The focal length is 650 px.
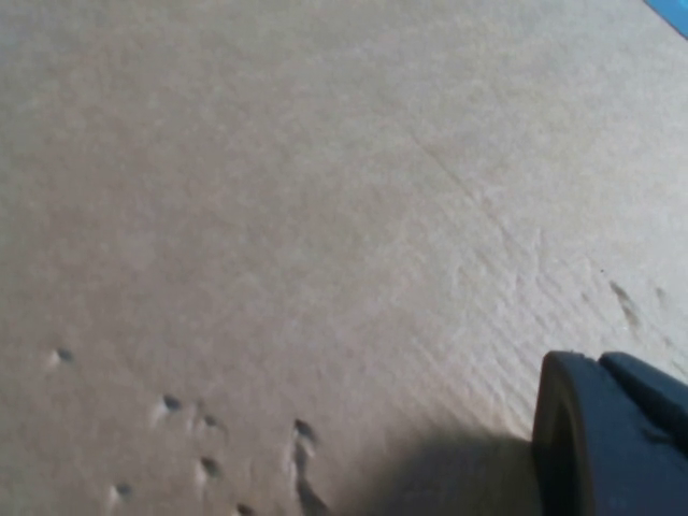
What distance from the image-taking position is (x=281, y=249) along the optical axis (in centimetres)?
11.9

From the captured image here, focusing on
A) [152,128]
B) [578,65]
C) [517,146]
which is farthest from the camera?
[578,65]

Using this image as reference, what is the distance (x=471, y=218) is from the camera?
143 mm

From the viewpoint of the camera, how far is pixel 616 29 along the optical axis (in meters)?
0.223

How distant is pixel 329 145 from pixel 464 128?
0.130ft

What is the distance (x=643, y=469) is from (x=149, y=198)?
0.087 m

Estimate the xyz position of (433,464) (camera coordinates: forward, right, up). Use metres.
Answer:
(0.105, 0.014, -0.032)

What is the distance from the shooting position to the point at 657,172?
0.180m

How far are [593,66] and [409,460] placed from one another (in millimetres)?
150

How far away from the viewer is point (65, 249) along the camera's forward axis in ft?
0.344

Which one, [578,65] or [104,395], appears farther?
[578,65]

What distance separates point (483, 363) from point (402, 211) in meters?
0.036

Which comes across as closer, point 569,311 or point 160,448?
point 160,448

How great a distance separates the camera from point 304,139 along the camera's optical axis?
13.9cm

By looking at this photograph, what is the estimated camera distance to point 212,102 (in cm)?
13.5

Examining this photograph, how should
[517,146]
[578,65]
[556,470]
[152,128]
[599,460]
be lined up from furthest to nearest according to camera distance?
[578,65] > [517,146] > [152,128] > [556,470] > [599,460]

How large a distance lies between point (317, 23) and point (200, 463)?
0.377ft

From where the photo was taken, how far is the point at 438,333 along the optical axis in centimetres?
12.1

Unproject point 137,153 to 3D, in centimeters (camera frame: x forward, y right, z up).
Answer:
(12.1, -3.8, 2.0)

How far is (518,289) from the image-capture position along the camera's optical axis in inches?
5.32

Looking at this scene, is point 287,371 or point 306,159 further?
point 306,159

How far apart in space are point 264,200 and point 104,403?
0.049m

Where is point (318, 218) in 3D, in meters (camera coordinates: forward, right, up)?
(0.127, -0.005, 0.009)
